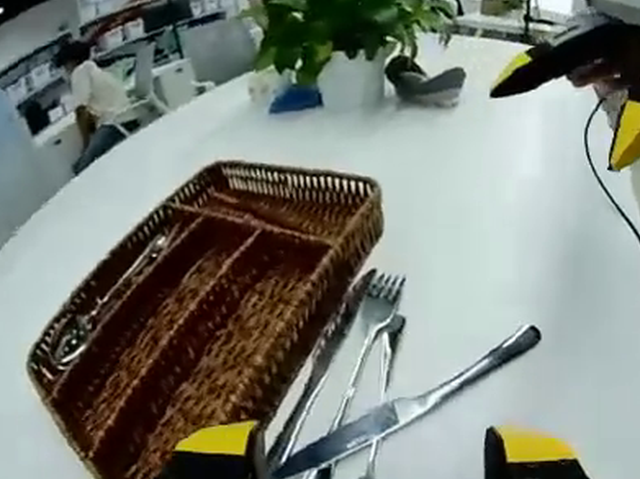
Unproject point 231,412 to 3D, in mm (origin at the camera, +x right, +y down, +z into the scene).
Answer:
(-58, 104, 189)

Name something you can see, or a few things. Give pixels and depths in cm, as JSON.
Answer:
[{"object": "potted plant", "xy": [334, 13], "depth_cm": 47.8}, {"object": "white table", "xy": [522, 229], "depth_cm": 31.9}]

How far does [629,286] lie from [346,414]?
0.952 ft

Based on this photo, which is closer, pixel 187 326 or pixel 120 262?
pixel 187 326

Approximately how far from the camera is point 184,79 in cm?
233.1

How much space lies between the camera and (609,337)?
20.3 cm

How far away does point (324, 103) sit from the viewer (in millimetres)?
680

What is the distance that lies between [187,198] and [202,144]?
28.4 centimetres

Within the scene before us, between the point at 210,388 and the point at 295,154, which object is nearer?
the point at 210,388

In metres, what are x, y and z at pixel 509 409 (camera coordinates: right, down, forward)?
(0.127, 0.118, 0.191)

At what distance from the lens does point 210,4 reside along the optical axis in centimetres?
386.6

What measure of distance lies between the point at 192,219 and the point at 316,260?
16.7 centimetres

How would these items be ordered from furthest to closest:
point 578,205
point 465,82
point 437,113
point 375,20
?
1. point 465,82
2. point 437,113
3. point 375,20
4. point 578,205

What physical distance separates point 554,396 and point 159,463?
0.989 feet

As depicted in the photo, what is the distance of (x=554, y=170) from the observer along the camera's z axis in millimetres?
392

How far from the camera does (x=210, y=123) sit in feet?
2.52

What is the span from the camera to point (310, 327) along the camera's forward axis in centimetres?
25.8

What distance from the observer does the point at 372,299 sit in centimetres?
28.6
